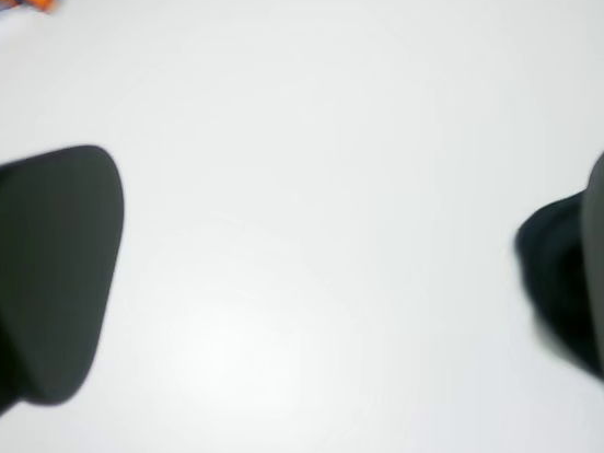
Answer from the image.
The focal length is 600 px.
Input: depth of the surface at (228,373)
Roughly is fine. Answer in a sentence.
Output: The surface at (228,373) sits 9 inches from the camera.
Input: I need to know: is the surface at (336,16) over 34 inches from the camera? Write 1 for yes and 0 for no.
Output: 0
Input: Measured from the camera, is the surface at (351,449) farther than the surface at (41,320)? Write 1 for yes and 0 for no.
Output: 1
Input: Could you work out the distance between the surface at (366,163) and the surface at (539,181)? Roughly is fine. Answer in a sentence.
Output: A straight line from the surface at (366,163) to the surface at (539,181) would be 3 inches long.
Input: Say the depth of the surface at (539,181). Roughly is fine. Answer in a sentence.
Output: The photo places the surface at (539,181) at a depth of 9 inches.
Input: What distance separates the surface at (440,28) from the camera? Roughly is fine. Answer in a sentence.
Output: The surface at (440,28) has a depth from the camera of 12 inches.
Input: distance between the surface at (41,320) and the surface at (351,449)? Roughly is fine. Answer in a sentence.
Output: Taking depth into account, the surface at (41,320) and the surface at (351,449) are 5 inches apart.
